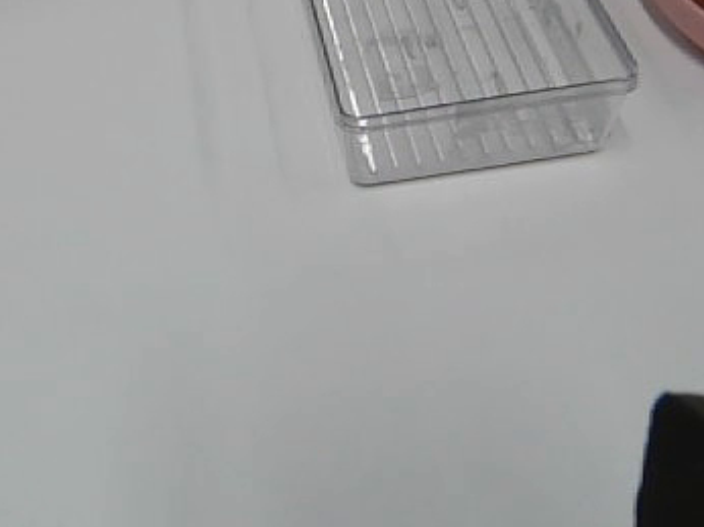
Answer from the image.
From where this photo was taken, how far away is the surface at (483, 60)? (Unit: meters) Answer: Roughly 0.528 m.
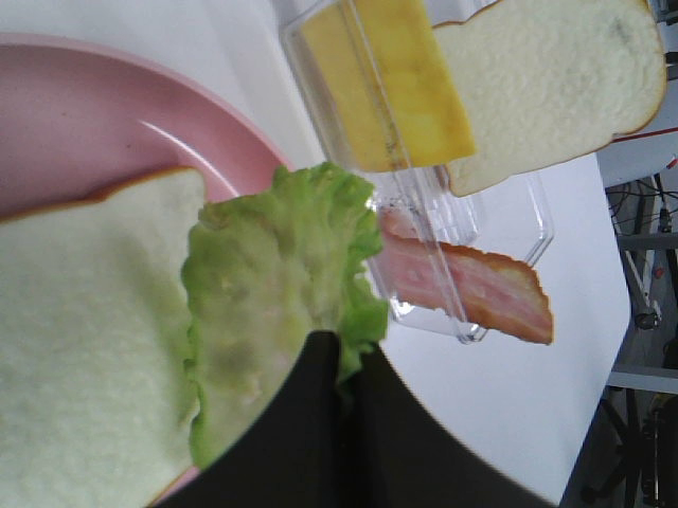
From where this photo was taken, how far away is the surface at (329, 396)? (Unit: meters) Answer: Roughly 0.089 m.
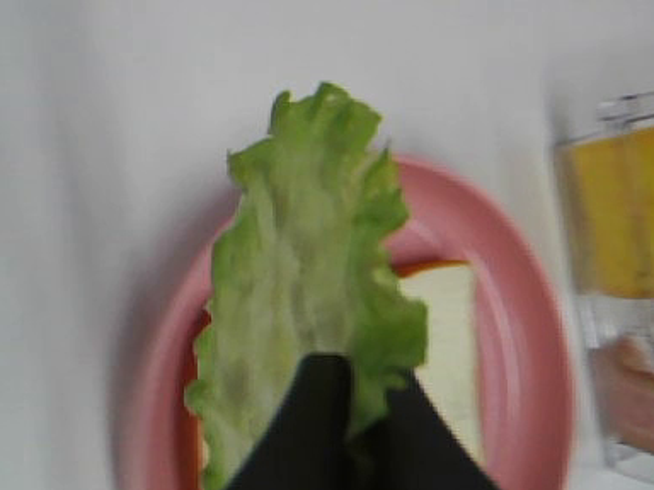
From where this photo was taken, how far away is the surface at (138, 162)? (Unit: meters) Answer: Roughly 0.310 m.
